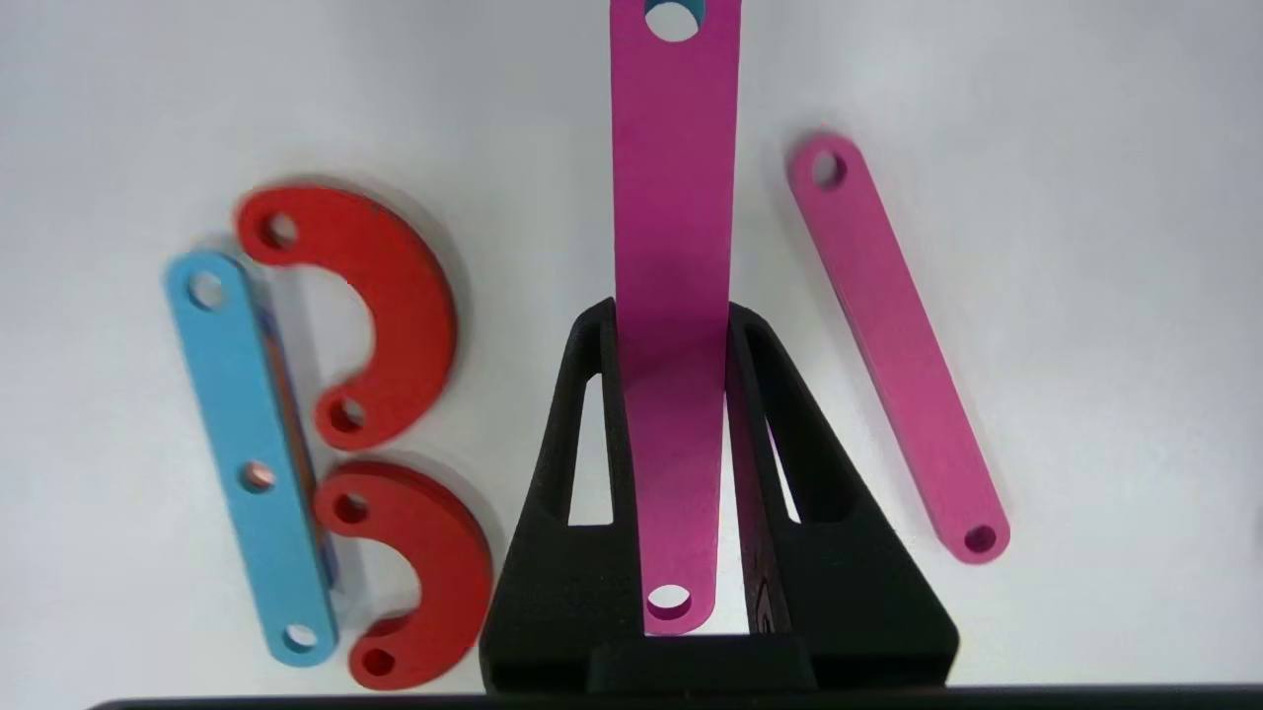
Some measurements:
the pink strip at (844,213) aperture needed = 18 mm
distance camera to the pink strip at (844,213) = 159 mm
